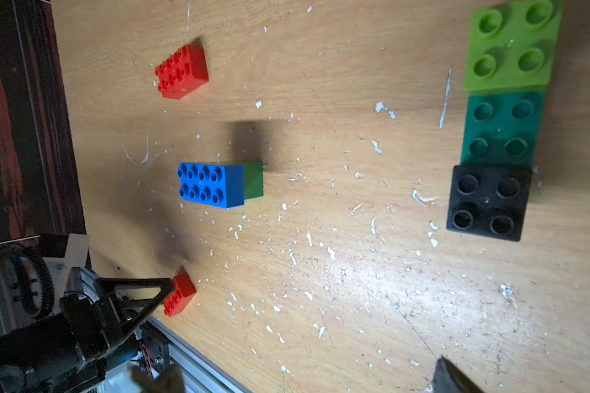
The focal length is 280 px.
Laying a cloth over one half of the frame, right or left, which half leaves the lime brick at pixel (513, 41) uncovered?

Left.

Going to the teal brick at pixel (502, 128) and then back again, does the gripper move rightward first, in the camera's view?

Yes.

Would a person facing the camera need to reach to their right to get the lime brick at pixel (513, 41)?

No.

